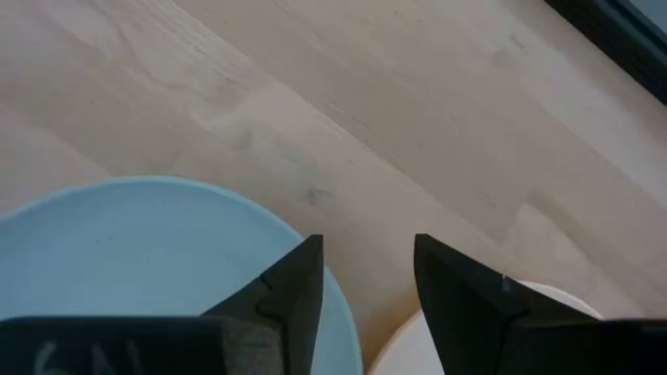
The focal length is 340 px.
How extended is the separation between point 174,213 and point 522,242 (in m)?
0.20

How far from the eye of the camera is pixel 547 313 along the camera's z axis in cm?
5.9

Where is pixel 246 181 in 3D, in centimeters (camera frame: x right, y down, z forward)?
(-4.7, -0.4, 17.9)

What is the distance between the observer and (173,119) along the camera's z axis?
0.572 feet

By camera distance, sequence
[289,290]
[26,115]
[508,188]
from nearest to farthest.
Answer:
[289,290]
[26,115]
[508,188]

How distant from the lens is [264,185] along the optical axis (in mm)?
180

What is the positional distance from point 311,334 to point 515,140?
0.605 feet

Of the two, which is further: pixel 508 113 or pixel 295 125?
pixel 508 113

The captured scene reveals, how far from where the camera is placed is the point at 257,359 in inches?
1.76

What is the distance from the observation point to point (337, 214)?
18.6cm

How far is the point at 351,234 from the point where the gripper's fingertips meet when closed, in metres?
0.08

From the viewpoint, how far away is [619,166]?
22.0 cm

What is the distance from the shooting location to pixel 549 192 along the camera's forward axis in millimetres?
210

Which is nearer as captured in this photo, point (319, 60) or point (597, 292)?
point (319, 60)

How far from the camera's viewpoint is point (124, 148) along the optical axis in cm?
16.9

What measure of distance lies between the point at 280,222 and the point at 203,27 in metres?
0.11

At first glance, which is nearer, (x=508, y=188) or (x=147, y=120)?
(x=147, y=120)

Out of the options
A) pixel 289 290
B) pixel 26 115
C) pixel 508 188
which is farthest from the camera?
pixel 508 188

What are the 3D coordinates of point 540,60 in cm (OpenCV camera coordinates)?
(13.2, -8.2, 21.5)

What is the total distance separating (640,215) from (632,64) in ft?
0.33

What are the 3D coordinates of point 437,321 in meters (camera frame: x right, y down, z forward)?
(0.027, 0.034, 0.087)

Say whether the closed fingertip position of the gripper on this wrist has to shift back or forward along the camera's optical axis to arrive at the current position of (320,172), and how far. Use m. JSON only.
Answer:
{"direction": "forward", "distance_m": 0.077}

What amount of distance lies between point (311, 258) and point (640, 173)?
25.2 centimetres

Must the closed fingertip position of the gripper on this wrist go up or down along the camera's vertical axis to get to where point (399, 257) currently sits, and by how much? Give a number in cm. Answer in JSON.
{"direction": "down", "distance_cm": 2.0}

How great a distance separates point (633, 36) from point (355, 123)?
7.63 inches

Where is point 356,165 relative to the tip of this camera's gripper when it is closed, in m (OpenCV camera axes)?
(0.002, -0.032, 0.080)

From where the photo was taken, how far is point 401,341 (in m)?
0.19
